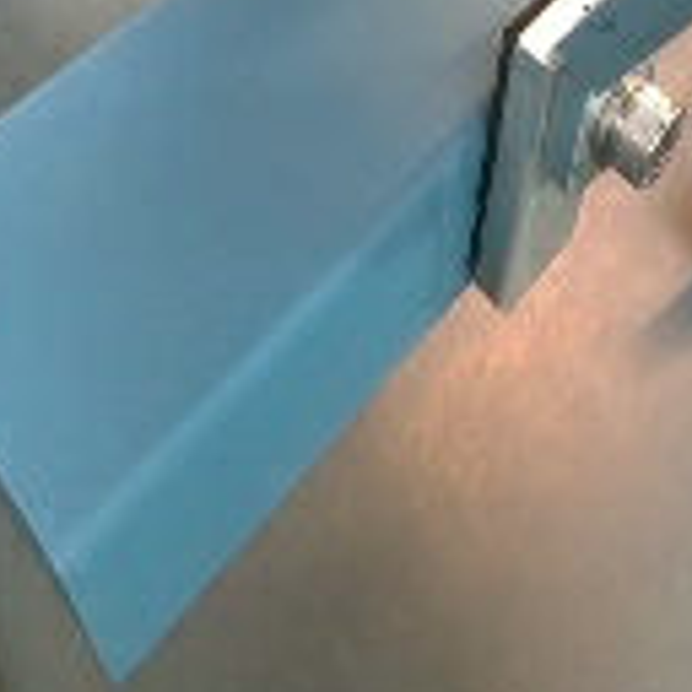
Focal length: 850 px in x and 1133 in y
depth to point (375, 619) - 7.8in
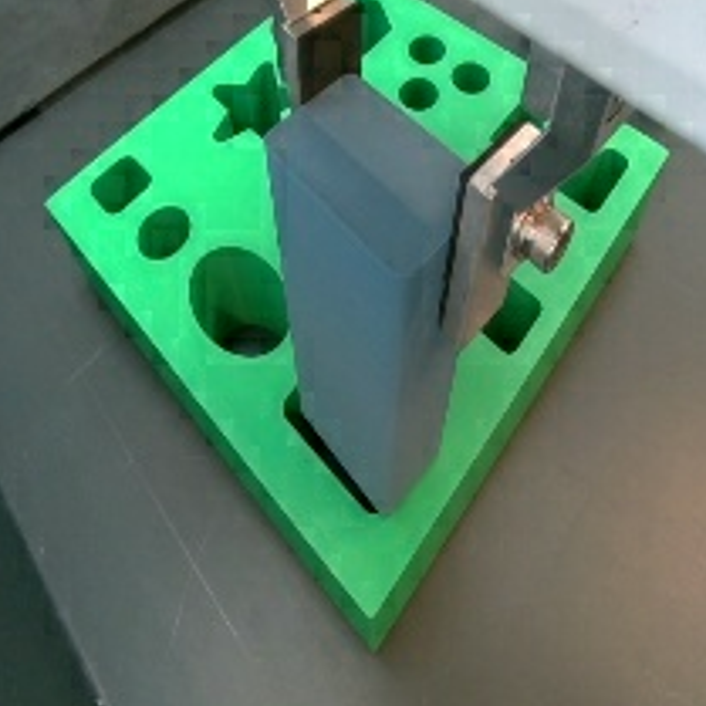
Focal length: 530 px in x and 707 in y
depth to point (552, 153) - 3.9in
